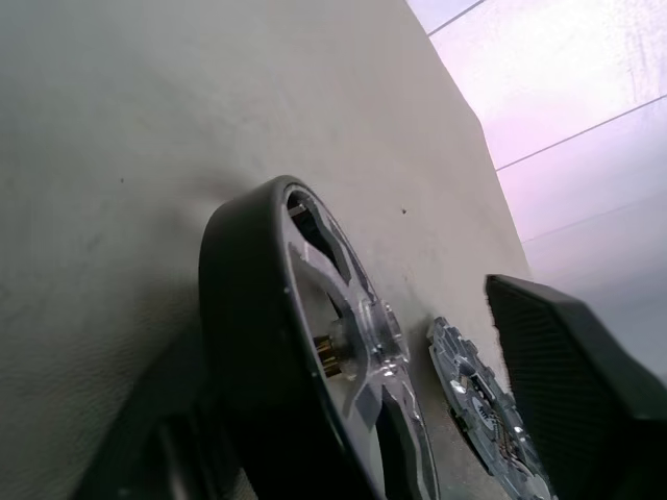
Question: Looking at this photo, would you say the surface at <644, 83> is nearer to the camera than the surface at <173, 48>?
Answer: No.

Question: At what distance from the camera does the surface at <142, 309> appear?
Answer: 8.5 centimeters.

Question: For this photo, is the surface at <66, 396> or the surface at <492, 466> closer to the camera?
Answer: The surface at <66, 396>.

